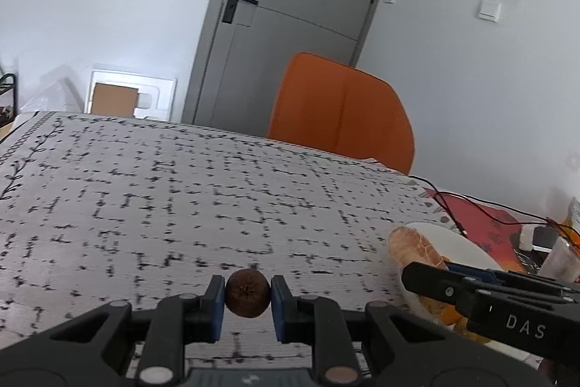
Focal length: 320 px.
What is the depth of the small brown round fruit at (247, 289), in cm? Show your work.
True span ≈ 2.2 cm
Edges: (247, 268), (247, 318)
Apparent span = 318 − 268 = 50 px
Distance = focal length × true span / apparent span = 320 × 2.2 / 50 = 14.1 cm
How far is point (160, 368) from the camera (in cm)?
6.1
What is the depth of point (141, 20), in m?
1.324
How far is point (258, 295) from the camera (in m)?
0.133
